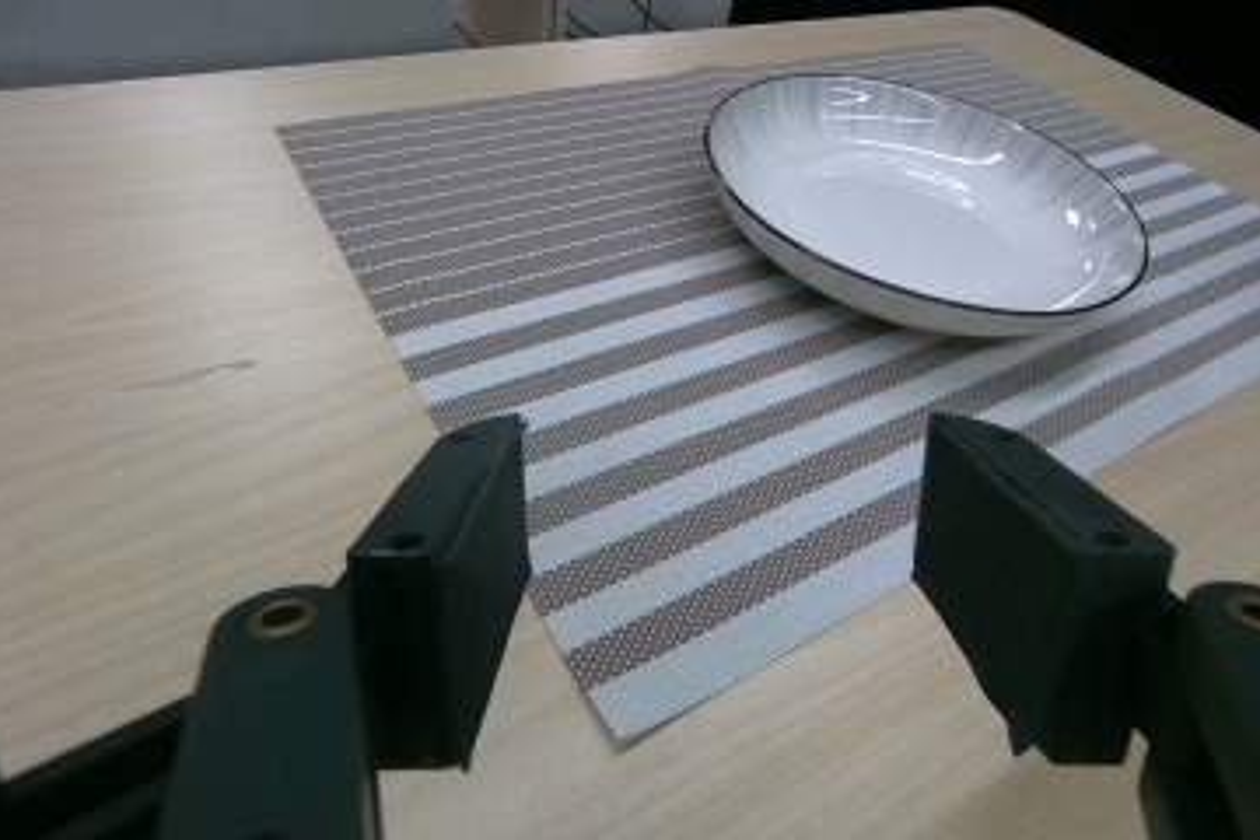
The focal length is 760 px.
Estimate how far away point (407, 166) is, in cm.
32.4
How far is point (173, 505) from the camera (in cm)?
19.7
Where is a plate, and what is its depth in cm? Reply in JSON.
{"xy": [911, 201], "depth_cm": 36.1}
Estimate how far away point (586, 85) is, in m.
0.404
